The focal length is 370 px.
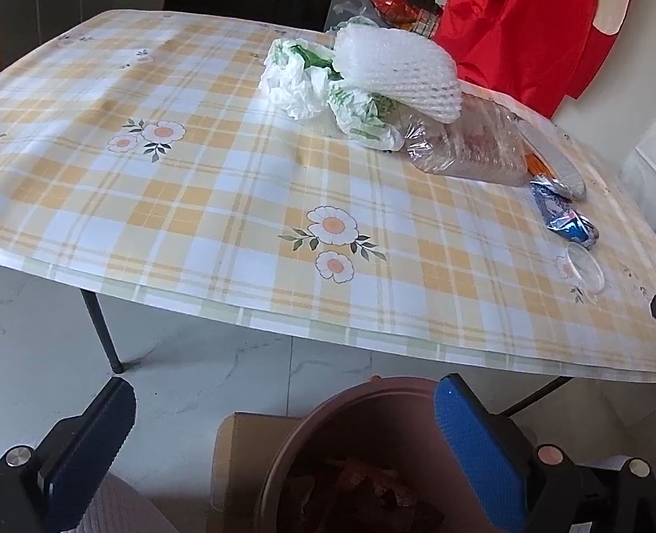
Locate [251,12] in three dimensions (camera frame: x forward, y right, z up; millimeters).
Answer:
(1657, -371, 1394)

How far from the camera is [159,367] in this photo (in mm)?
639

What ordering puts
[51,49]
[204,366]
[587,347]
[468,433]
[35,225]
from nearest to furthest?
1. [468,433]
2. [35,225]
3. [587,347]
4. [51,49]
5. [204,366]

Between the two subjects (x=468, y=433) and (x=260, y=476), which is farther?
(x=260, y=476)

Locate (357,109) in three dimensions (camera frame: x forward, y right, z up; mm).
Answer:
(318, 29, 143)

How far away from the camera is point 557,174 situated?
46.0 centimetres

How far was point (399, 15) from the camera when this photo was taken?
123.1cm

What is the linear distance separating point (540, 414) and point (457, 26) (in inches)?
39.64

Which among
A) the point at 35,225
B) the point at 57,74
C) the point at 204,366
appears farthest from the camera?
the point at 204,366

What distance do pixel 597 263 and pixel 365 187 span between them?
0.312 m

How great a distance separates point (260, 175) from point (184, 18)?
1.560 feet

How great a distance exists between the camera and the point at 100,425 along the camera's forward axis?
0.247ft

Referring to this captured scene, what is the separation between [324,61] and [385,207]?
15.9cm

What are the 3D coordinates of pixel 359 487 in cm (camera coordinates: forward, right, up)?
(37.1, 4.3, -25.2)

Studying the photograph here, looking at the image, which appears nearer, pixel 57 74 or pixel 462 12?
pixel 57 74

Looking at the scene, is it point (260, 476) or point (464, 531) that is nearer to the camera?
point (464, 531)

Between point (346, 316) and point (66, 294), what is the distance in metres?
0.711

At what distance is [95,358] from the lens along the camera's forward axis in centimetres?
60.1

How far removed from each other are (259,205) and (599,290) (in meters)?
0.378

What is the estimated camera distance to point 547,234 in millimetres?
372

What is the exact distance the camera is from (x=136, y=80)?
0.337 m

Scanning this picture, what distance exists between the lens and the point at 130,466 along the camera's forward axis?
1.678 ft

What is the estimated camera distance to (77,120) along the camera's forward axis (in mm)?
271
